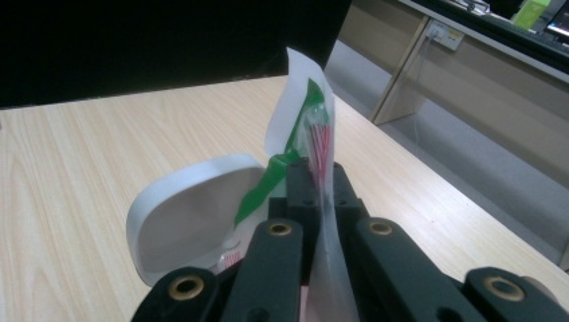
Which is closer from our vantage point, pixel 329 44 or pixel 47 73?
pixel 47 73

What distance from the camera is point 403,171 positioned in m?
0.483

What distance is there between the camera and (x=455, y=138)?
1.994m

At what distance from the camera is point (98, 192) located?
1.014ft

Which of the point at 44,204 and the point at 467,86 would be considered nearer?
the point at 44,204

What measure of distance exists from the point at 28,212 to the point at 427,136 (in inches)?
80.61

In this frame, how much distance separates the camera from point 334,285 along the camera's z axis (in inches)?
2.87

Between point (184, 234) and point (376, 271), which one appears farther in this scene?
point (184, 234)

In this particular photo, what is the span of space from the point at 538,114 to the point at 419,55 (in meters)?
0.600

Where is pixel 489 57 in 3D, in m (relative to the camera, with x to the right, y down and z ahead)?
(0.907, -0.460, 1.280)

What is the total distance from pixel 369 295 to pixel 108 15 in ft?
2.530

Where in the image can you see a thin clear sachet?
[305, 126]

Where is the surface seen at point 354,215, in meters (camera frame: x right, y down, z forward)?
(0.019, 0.015, 0.080)

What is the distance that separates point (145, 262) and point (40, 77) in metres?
0.698

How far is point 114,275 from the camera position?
0.254 meters

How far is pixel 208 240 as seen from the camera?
0.169 meters

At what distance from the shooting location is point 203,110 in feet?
1.515

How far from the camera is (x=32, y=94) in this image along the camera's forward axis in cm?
62.8
